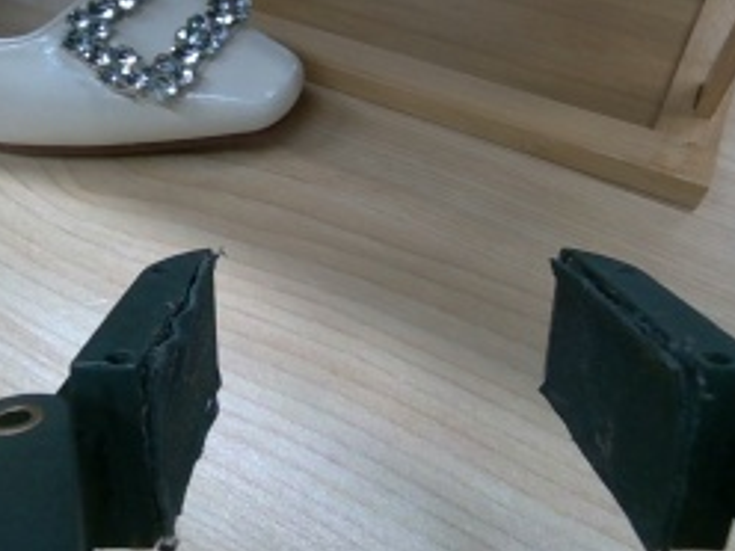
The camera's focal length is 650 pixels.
The real-world distance between point (523, 306) and the rhinestone buckle located at (152, 25) is approximately 0.134 m.
The picture puts the rhinestone buckle located at (152, 25) at a depth of 0.185 m.
From where the picture was taken, point (410, 158) is about 0.211 m away.
The camera is separated from point (644, 134) by 0.207 m.
Point (339, 433) appears at a camera distance of 0.150 m.
The estimated distance from point (185, 244) to point (644, 134) is 0.146 m.
